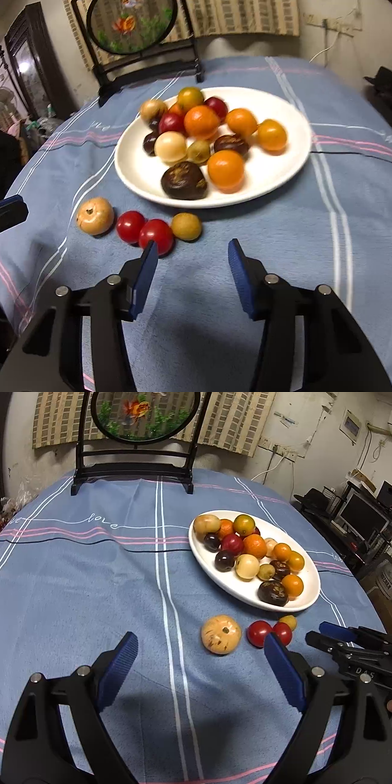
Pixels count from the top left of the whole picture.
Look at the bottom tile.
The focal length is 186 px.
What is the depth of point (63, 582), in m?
0.202
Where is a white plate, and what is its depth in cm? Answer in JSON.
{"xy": [310, 572], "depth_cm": 31.6}
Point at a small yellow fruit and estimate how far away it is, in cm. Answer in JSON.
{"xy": [288, 621], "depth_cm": 22.9}
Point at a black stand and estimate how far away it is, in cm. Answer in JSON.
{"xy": [140, 437], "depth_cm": 38.1}
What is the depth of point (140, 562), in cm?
26.3
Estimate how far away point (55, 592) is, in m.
0.189
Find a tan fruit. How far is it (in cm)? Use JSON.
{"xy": [221, 638], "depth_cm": 18.0}
